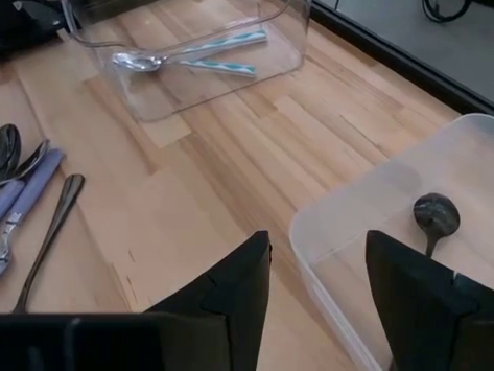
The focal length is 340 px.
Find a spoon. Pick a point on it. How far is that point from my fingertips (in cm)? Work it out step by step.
Where the fingertips would meet: pixel (323, 242), depth ~ 10.9 cm
Spoon: pixel (436, 210), depth ~ 29.9 cm
Ahead = object depth - fingertip depth = 29.9 - 10.9 = 19.0 cm
Right of the fingertips ~ 11.9 cm
Down from the fingertips ~ 0.5 cm
Distance = sqrt(ahead**2 + right**2 + down**2) = sqrt(19.0**2 + 11.9**2 + 0.5**2) = 22.4 cm
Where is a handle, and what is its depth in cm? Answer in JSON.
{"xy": [74, 183], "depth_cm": 34.4}
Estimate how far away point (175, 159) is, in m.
0.362
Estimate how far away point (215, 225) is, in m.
0.315
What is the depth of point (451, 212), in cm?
29.9
